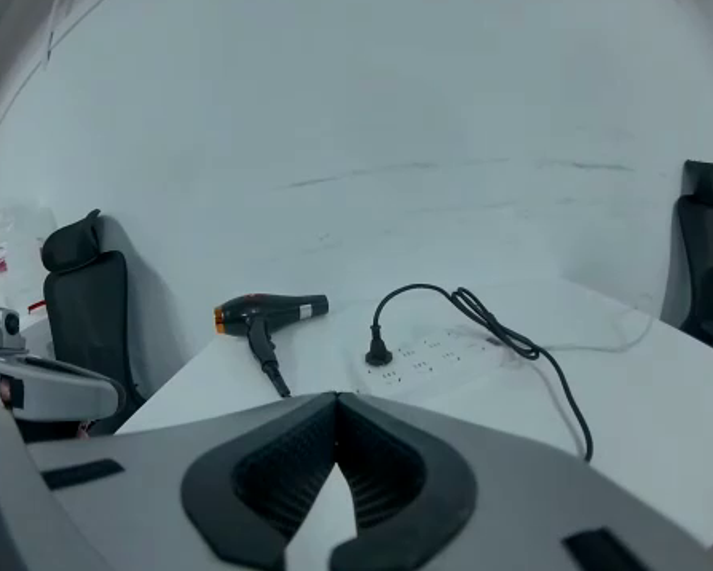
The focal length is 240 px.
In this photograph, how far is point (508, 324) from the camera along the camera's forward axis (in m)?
0.388

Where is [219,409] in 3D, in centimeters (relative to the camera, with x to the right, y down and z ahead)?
(-18.0, 16.6, 27.4)

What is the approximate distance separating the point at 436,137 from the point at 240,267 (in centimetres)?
57.4

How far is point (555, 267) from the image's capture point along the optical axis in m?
0.555

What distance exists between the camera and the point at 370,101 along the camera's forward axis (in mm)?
463

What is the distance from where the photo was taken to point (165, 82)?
43.3 cm

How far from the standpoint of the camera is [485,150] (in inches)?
19.10

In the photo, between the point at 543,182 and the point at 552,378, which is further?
the point at 543,182

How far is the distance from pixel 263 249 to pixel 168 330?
457 mm

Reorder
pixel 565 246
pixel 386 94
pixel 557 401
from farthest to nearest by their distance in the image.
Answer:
pixel 565 246 > pixel 386 94 > pixel 557 401

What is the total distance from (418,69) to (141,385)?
55.06 inches

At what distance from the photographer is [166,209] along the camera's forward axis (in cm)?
54.4

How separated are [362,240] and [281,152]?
28.3cm

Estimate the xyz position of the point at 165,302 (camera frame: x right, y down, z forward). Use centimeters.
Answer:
(-59.2, 5.6, 62.4)

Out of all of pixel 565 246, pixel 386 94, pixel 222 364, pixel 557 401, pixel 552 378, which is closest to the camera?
pixel 557 401

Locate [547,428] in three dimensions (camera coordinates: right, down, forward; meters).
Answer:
(0.191, 0.142, 0.186)

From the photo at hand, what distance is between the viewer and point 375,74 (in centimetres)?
44.3

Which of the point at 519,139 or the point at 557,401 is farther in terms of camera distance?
the point at 519,139

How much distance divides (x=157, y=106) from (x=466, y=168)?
85.1 centimetres

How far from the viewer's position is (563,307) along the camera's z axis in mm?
408

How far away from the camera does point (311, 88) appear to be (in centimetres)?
45.5

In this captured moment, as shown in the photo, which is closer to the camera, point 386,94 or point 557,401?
point 557,401

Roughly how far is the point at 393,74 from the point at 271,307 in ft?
1.927
